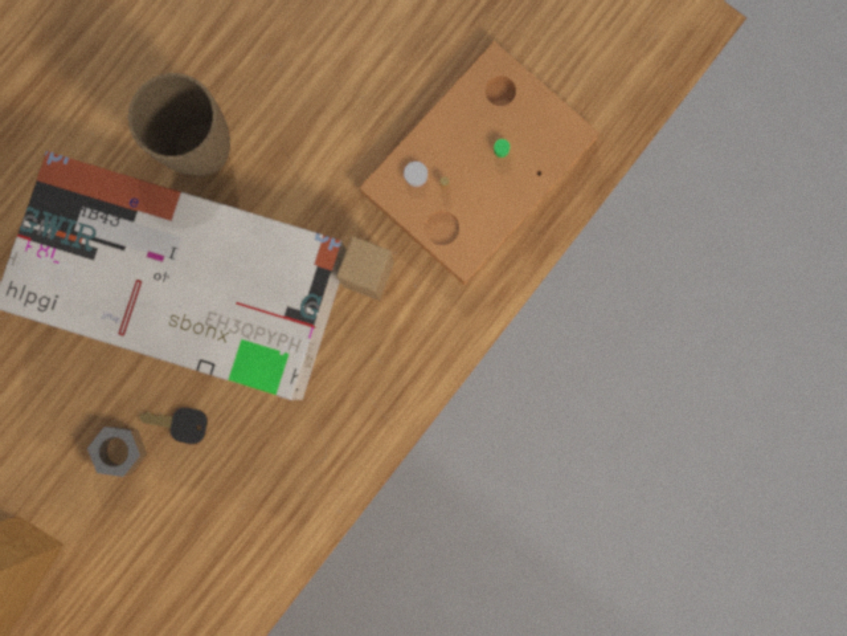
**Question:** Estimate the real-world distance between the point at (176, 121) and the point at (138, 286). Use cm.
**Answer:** 12.7 centimetres

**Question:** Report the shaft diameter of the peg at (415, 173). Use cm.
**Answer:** 1.7 centimetres

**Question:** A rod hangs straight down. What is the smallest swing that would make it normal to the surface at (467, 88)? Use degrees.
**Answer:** 0°

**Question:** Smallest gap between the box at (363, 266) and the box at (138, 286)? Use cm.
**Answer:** 0.5 centimetres

